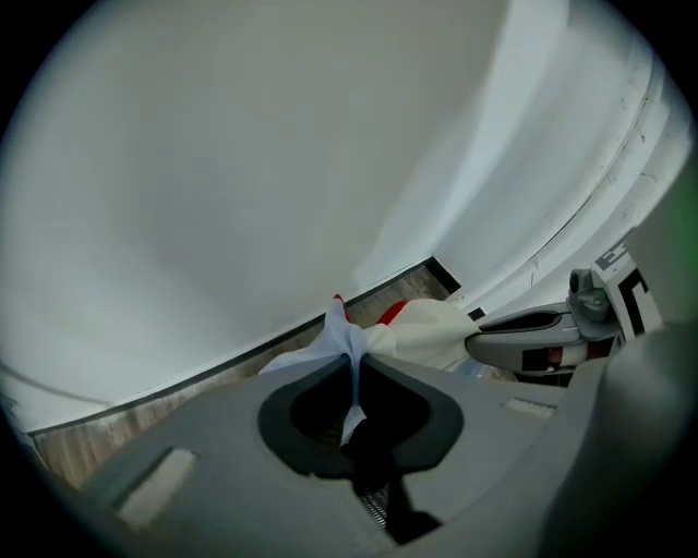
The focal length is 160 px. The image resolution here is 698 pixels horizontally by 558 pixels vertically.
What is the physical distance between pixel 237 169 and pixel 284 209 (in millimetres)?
71

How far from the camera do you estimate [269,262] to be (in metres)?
0.225

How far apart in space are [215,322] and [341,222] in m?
0.283

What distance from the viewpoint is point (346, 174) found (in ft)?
0.628

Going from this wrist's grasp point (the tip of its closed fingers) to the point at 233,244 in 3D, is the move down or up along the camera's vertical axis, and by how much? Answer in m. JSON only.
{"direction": "up", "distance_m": 0.090}

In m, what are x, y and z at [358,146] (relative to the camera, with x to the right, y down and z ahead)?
(0.006, -0.155, 0.166)

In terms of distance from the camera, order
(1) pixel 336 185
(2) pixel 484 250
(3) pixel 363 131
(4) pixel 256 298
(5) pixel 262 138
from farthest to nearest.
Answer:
1. (2) pixel 484 250
2. (4) pixel 256 298
3. (1) pixel 336 185
4. (3) pixel 363 131
5. (5) pixel 262 138

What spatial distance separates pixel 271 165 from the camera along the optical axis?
0.129m

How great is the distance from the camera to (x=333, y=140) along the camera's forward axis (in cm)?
14.4

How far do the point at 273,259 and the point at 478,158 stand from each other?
0.603 m

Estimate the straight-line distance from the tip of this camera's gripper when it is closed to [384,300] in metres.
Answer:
0.642

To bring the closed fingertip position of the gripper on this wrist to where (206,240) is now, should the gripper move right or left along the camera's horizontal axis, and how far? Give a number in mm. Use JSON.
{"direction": "left", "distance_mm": 163}

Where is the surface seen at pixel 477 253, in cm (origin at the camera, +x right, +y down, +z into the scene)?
(61.3, -11.1, 69.3)

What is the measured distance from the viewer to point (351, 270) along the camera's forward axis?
424mm

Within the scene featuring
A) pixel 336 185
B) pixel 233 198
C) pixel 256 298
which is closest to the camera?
pixel 233 198

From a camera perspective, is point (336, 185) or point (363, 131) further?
point (336, 185)

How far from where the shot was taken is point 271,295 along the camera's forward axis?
286 mm

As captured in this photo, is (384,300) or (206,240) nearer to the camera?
(206,240)

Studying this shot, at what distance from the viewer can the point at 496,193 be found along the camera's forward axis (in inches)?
20.98

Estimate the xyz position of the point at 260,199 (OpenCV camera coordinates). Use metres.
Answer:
(-0.098, -0.080, 0.150)

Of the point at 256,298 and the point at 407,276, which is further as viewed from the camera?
the point at 407,276

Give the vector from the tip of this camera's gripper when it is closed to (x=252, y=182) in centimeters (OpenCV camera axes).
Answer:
(-10.5, -14.4, 2.1)

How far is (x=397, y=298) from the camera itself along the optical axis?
76.3cm

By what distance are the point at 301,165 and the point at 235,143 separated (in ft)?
0.226

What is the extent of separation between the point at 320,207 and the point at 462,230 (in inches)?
30.84

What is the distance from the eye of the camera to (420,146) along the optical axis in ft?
0.709

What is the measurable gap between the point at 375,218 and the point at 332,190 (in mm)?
132
